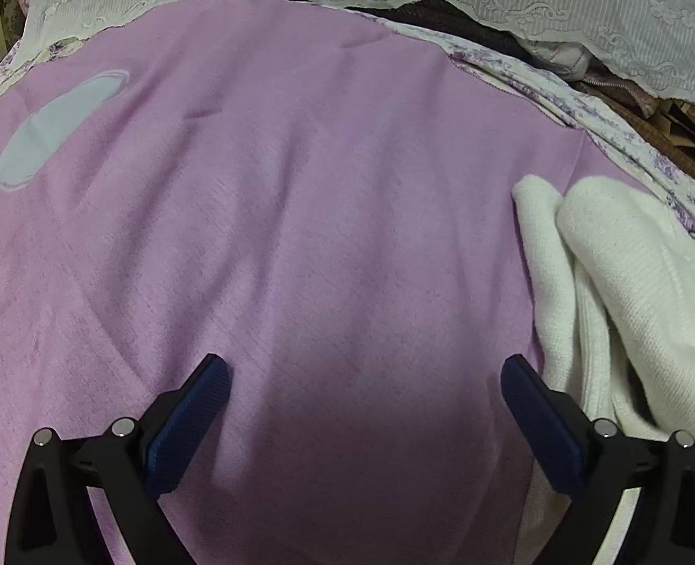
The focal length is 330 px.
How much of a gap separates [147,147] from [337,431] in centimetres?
17.7

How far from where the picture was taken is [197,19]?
27.7 cm

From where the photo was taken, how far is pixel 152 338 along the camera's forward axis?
108 millimetres

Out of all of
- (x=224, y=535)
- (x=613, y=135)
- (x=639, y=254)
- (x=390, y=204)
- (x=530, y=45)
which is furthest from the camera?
(x=530, y=45)

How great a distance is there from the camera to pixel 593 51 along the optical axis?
0.972ft

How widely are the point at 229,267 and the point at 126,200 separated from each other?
69 millimetres

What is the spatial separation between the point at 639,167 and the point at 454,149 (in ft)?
0.797

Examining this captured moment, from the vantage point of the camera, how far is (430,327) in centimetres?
12.9

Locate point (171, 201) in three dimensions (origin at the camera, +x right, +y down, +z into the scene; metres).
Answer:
(-0.085, -0.038, 0.140)

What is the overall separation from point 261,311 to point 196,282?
0.097 ft

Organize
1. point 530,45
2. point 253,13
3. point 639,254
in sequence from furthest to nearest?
point 530,45, point 253,13, point 639,254

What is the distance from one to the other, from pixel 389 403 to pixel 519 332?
2.71 inches

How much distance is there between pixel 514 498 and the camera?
0.095 meters

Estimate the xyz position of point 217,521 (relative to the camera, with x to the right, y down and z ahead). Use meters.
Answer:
(-0.044, 0.079, 0.082)

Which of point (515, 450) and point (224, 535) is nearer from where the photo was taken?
point (224, 535)

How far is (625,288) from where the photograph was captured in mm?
101

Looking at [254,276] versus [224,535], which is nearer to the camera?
[224,535]

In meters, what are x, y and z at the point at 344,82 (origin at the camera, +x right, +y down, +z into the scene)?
(-0.004, -0.153, 0.221)

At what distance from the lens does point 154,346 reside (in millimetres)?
107

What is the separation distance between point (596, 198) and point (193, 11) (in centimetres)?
49.5

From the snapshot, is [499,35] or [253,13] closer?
[253,13]

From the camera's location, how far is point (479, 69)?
285mm

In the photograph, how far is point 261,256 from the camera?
13.6 cm
